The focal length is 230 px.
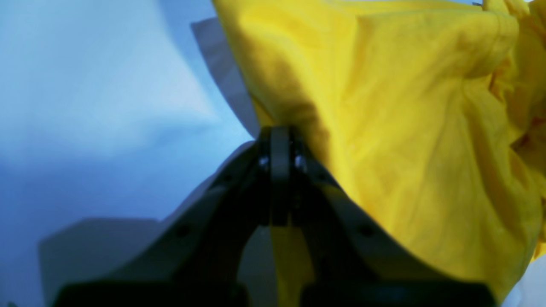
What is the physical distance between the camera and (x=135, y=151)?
0.343 ft

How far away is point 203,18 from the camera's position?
11.7cm

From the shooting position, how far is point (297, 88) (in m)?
0.110

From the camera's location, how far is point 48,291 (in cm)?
9.5

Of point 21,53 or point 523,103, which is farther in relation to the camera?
point 523,103

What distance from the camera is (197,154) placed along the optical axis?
0.113 metres

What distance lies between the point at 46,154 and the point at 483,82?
261 millimetres

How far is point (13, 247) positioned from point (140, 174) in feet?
0.184

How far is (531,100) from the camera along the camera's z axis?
0.542 feet

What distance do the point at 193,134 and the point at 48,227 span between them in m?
0.071

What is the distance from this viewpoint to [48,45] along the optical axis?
3.83 inches

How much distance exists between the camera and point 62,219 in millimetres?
97

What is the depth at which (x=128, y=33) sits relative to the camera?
10.6 cm

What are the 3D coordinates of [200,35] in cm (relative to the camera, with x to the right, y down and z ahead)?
(-3.9, -6.1, 11.7)

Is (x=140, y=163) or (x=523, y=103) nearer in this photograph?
(x=140, y=163)

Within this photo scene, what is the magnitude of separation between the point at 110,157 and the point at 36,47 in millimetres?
55

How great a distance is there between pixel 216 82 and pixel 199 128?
0.082 ft

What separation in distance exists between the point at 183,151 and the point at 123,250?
0.168ft

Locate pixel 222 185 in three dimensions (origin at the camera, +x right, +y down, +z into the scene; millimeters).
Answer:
(-20, 11, 82)

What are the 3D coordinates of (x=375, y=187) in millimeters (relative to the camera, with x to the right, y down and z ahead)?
(57, 18, 134)

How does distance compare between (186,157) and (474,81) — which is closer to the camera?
(186,157)
